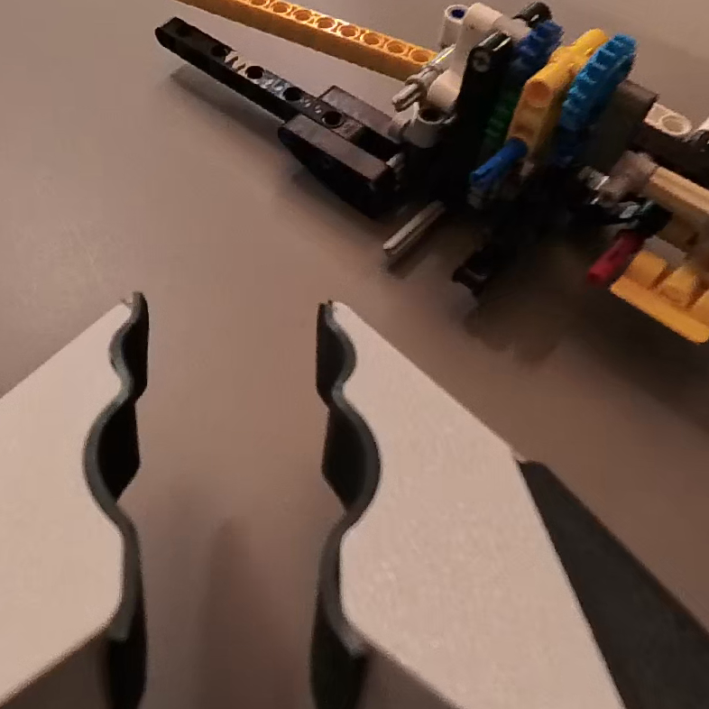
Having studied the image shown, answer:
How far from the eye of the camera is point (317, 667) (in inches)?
5.91

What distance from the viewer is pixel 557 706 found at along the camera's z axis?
0.068 metres

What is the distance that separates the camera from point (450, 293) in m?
0.211

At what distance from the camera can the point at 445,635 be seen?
72mm

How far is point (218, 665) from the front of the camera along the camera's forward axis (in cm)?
15.4

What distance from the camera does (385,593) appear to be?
0.076 m

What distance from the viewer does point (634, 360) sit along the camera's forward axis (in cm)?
20.5

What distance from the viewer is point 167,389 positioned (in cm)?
18.7

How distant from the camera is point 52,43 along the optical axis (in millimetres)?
255
